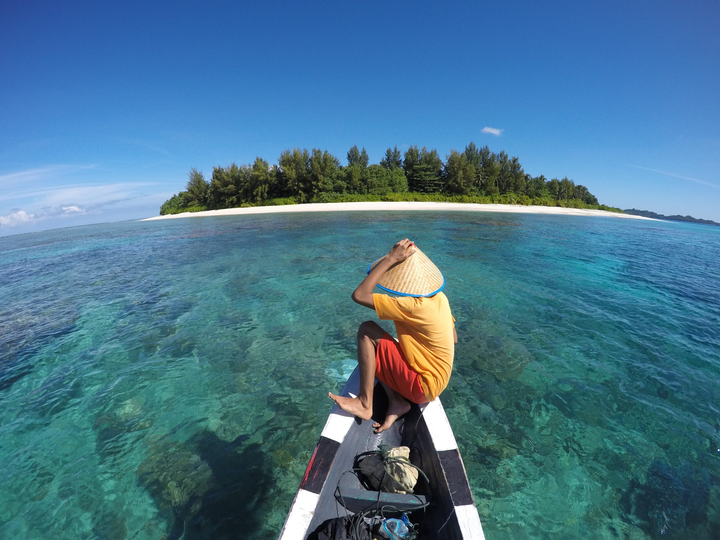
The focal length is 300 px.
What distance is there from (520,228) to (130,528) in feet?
83.9

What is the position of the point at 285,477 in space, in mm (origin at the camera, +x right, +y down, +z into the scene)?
(-759, 2131, 3055)

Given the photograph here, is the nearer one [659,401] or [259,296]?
[659,401]

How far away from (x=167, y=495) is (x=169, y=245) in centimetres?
1837

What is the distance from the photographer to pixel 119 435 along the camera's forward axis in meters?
3.66

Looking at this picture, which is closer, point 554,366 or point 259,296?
point 554,366

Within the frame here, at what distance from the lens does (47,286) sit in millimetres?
10195

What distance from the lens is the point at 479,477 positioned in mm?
3033

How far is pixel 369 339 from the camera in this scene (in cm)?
248

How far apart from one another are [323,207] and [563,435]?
39692 millimetres

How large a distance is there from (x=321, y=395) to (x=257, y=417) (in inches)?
35.1

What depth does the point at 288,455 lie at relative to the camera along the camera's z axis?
331cm

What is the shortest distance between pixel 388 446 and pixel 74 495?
125 inches

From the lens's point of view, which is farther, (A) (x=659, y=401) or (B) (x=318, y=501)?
(A) (x=659, y=401)

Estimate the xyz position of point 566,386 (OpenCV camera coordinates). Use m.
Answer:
(3.06, 1.72, 4.43)

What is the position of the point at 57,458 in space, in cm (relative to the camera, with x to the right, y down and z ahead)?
(-342, 213, 338)

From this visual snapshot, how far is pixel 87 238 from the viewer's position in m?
26.0

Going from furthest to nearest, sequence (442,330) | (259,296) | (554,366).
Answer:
(259,296), (554,366), (442,330)

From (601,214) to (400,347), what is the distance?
198ft

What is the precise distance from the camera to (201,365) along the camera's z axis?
5.01 meters

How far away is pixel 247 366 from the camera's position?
4.96 meters

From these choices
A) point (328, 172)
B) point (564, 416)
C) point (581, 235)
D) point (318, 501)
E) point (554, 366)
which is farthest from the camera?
point (328, 172)

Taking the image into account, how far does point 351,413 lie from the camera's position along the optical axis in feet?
8.16
